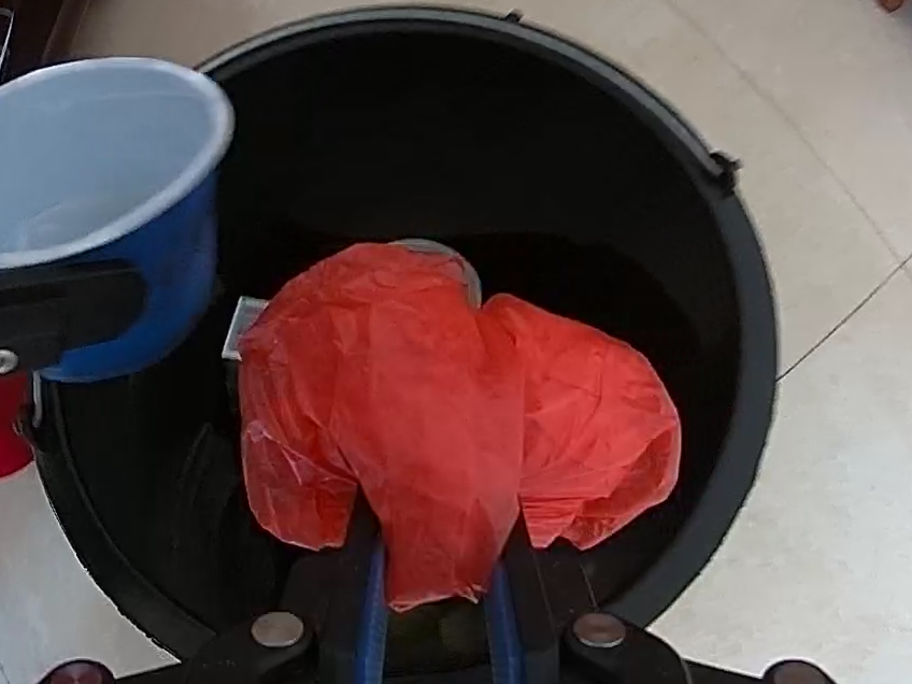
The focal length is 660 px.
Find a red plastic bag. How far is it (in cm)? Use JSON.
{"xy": [389, 388], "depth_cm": 10.5}
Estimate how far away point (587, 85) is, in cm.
22.2
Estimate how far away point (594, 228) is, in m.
0.27
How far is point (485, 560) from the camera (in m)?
0.10
